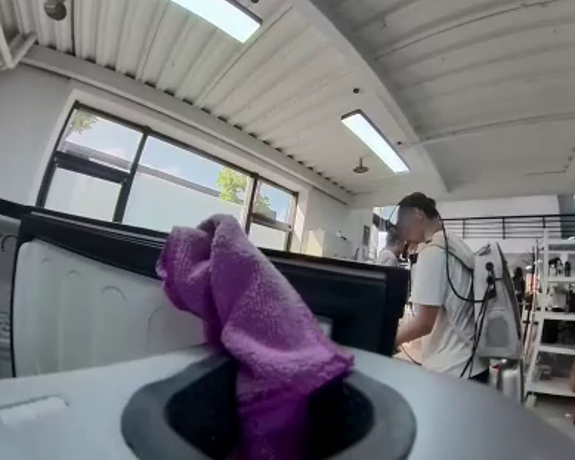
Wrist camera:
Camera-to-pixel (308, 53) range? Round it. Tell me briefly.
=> Somewhere near 1.5 m.
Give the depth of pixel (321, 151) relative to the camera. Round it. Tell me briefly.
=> Roughly 3.1 m.
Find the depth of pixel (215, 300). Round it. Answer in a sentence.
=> The depth is 0.1 m.
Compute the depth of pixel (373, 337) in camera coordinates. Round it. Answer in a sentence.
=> I'd say 0.1 m.
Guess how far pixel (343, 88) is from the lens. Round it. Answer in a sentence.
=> The camera is 1.9 m from pixel (343, 88).
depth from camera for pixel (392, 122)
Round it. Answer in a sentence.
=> It's 2.2 m away.
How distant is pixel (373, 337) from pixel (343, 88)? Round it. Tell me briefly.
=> About 2.3 m.
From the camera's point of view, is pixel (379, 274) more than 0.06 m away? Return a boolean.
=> true
